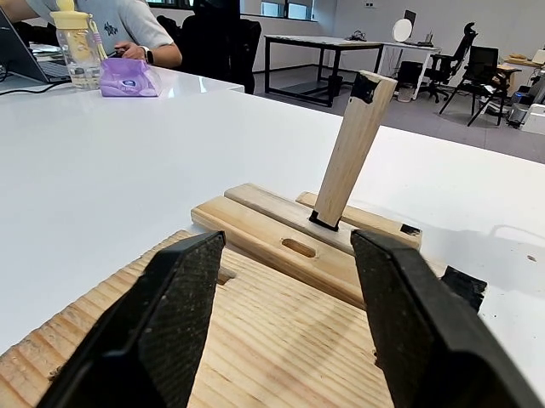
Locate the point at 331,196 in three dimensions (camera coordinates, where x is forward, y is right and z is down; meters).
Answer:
(0.209, 0.043, -0.019)

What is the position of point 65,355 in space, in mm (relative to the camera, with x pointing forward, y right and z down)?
(128, -107, 68)

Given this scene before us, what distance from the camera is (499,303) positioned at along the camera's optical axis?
0.20 meters

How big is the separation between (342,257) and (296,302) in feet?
0.17

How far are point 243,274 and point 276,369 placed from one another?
66mm

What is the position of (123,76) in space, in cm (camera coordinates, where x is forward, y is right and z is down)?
(58.9, -35.4, -32.7)

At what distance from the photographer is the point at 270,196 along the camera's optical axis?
0.26 meters

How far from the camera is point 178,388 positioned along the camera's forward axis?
6.4 cm

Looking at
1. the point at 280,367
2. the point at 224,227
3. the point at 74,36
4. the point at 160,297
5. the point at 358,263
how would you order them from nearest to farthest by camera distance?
1. the point at 160,297
2. the point at 358,263
3. the point at 280,367
4. the point at 224,227
5. the point at 74,36

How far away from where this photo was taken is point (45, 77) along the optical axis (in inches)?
24.64

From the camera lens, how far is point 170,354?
60 millimetres

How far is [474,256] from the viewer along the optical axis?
0.25 metres

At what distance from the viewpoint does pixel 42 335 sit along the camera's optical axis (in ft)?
0.44

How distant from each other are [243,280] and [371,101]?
0.15 metres

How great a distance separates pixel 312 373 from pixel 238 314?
52mm

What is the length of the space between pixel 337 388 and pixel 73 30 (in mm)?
806

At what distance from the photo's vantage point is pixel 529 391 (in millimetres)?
42

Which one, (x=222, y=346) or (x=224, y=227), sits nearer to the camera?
(x=222, y=346)

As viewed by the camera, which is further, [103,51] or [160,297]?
[103,51]

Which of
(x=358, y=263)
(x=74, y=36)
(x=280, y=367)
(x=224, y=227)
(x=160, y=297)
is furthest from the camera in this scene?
(x=74, y=36)

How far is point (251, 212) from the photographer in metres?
0.23

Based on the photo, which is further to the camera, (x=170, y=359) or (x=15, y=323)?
(x=15, y=323)

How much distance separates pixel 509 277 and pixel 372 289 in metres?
0.23
